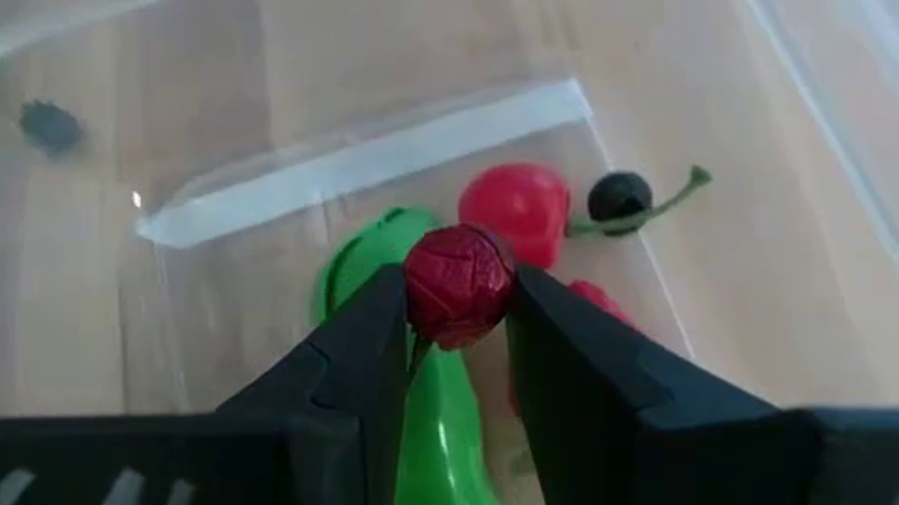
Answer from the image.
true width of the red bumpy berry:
0.7 in
